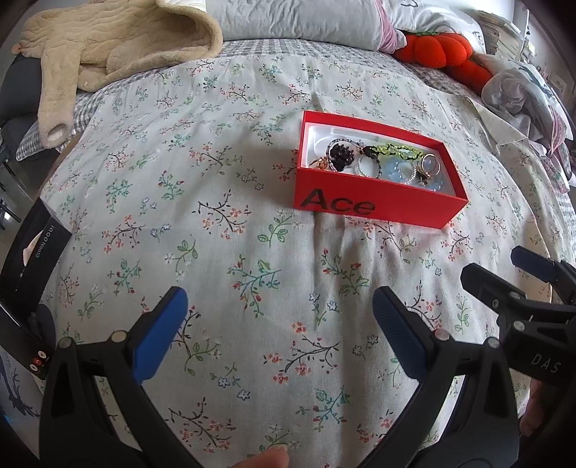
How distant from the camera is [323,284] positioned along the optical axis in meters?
0.19

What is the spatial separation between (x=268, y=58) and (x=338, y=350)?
498 millimetres

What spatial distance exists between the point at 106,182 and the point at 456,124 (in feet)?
2.23

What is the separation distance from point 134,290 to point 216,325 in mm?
89

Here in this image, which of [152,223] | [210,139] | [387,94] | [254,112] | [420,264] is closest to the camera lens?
[420,264]

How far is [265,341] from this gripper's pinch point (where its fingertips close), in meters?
0.06

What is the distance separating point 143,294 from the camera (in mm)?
172

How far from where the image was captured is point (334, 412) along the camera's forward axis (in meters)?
0.12

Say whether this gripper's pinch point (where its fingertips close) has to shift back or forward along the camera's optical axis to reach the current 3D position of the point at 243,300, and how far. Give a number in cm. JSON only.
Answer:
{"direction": "forward", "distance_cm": 4.8}

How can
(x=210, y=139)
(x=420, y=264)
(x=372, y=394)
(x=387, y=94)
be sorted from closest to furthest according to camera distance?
(x=372, y=394) < (x=420, y=264) < (x=210, y=139) < (x=387, y=94)

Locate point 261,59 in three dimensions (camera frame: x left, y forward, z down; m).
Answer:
(0.035, 0.360, -0.344)

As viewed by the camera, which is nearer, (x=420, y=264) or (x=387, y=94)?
(x=420, y=264)

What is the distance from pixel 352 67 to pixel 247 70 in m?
0.22

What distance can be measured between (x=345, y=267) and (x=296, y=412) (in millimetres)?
134

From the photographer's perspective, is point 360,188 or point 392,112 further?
point 392,112

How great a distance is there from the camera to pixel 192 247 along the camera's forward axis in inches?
7.84

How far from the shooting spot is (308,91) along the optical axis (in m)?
0.36

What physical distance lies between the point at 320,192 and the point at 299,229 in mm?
41

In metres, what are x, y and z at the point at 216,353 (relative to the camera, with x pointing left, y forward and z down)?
(0.049, 0.151, 0.100)

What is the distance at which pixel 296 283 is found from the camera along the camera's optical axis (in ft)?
0.61

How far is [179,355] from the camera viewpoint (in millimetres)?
147

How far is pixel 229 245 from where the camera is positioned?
0.665ft

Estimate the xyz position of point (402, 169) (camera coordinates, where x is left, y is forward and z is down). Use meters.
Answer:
(-0.131, 0.202, -0.061)

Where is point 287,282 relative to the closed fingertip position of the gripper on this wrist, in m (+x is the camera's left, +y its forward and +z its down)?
(-0.008, 0.057, 0.013)

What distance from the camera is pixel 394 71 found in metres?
0.38

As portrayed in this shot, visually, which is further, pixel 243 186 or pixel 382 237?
pixel 243 186

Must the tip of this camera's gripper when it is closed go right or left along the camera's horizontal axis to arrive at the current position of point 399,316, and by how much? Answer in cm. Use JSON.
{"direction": "right", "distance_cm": 5.2}
